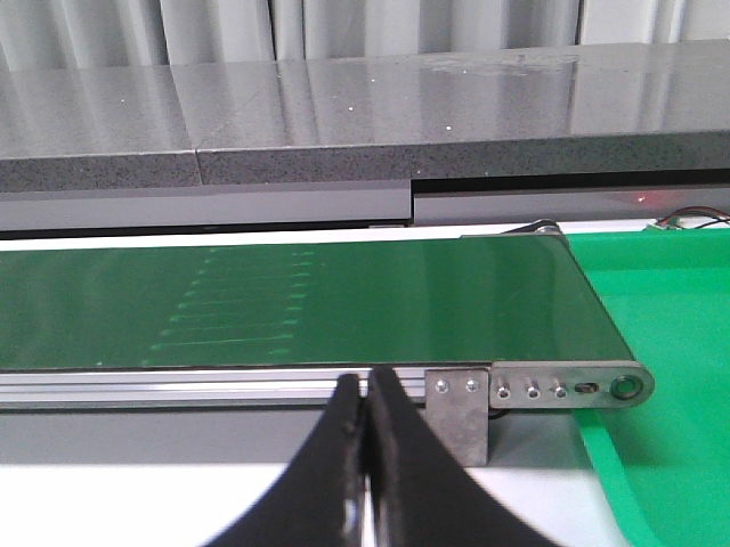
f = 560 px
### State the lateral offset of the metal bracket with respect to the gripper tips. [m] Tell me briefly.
Just about 0.047m right.

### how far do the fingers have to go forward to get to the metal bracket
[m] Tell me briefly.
0.159m or so.

